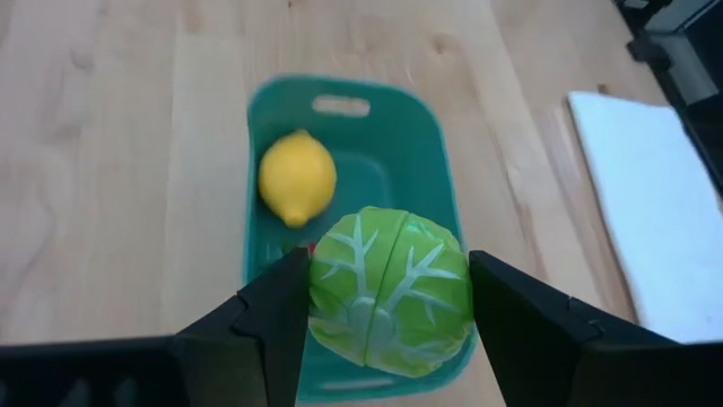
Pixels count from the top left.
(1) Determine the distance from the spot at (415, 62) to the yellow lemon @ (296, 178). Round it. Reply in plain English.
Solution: I'd say 7 inches.
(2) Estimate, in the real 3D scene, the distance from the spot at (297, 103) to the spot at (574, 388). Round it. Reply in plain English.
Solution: I'd say 7 inches.
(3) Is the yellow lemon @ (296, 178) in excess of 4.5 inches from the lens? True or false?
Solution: true
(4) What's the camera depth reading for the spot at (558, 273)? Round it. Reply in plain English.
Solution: That's 10 inches.
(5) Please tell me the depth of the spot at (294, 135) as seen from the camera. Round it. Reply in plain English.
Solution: That's 8 inches.
